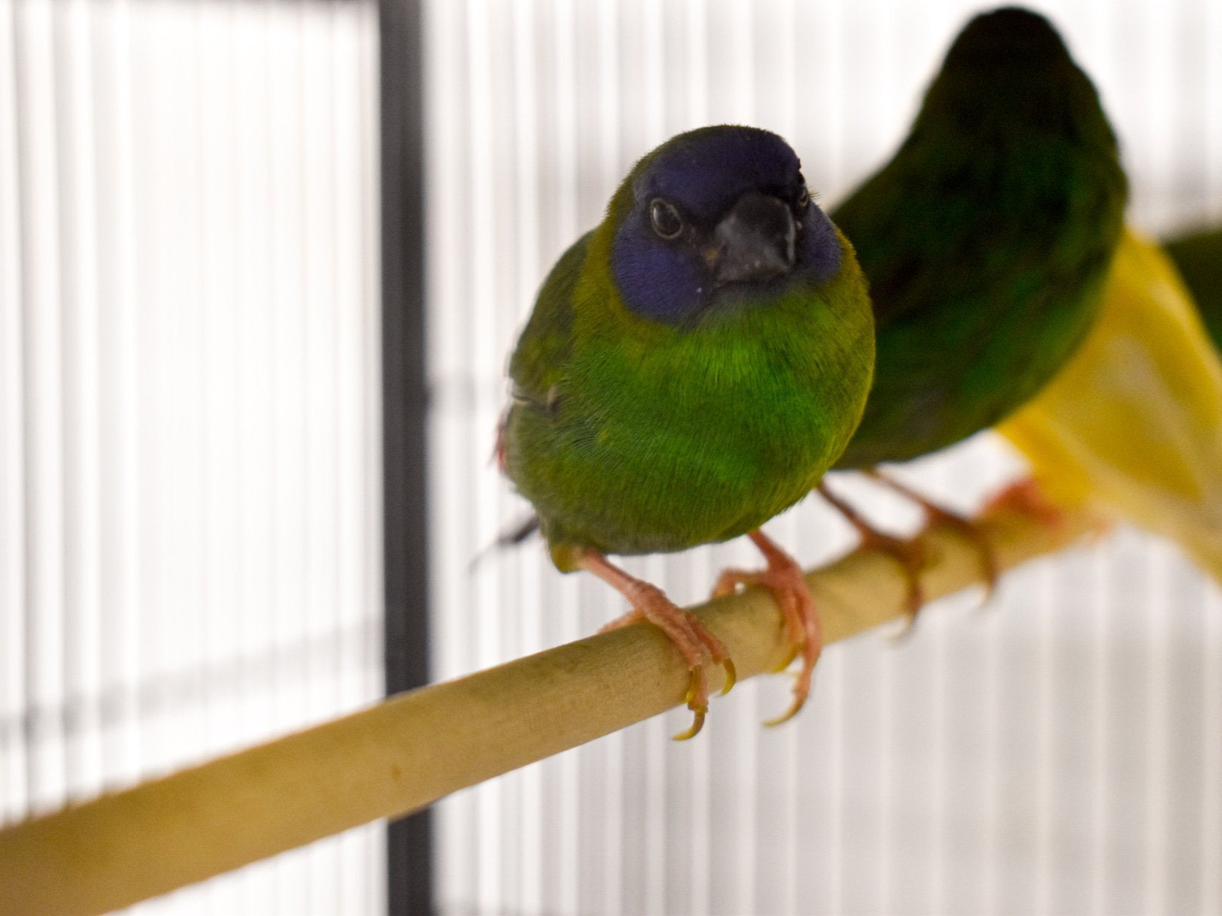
Measured from the camera, the bird perched on dowel @ (x=690, y=378) is 10 inches away.
The blurred bird in background @ (x=982, y=251) sits 13 inches from the camera.
